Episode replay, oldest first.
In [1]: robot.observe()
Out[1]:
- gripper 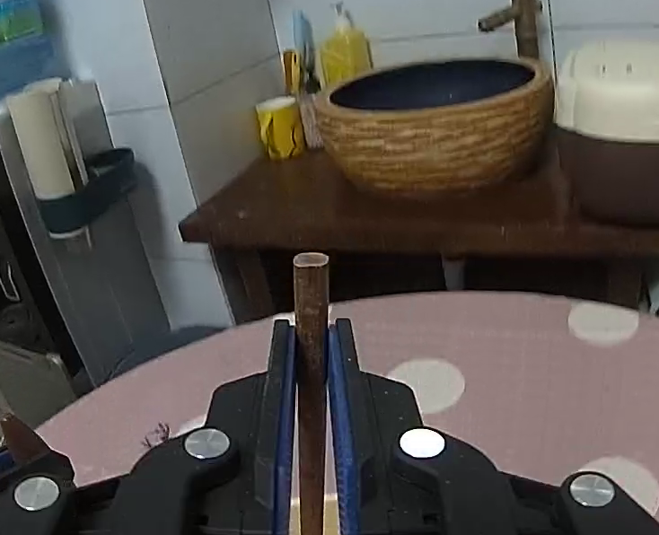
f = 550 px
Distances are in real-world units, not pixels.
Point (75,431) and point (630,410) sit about 0.496 m from each other.
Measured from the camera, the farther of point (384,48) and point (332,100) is point (384,48).
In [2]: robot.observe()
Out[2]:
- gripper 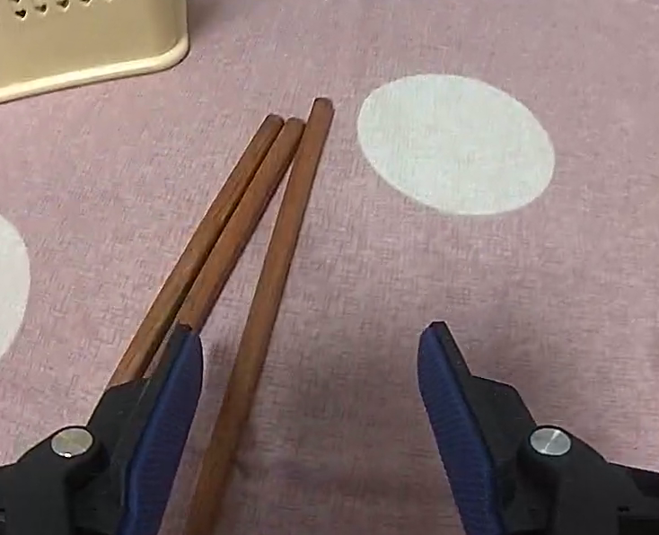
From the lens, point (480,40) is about 0.218 m away.
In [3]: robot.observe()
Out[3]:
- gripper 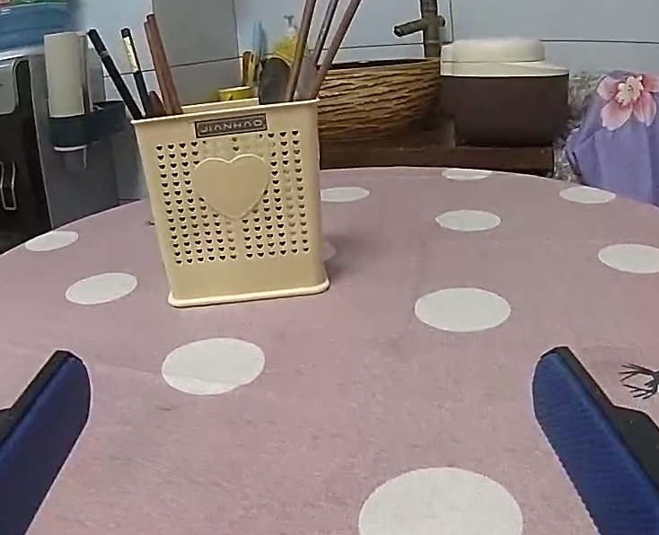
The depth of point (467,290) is 0.428 m.
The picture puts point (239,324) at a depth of 0.410 m.
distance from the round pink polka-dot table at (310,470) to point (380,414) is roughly 0.056 m
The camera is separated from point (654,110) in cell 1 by 0.513 m.
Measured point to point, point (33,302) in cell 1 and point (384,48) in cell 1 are 0.834 m apart.
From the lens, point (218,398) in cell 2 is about 0.137 m away.
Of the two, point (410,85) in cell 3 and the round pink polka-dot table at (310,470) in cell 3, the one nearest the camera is the round pink polka-dot table at (310,470) in cell 3.
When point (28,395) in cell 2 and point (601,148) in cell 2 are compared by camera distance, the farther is point (601,148) in cell 2.
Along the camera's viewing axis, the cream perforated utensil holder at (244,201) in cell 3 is 0.412 m out.
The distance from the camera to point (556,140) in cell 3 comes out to 0.896 m.
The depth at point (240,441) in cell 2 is 0.130 m.
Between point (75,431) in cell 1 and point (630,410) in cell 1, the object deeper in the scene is point (75,431) in cell 1.
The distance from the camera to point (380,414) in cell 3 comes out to 0.299 m.
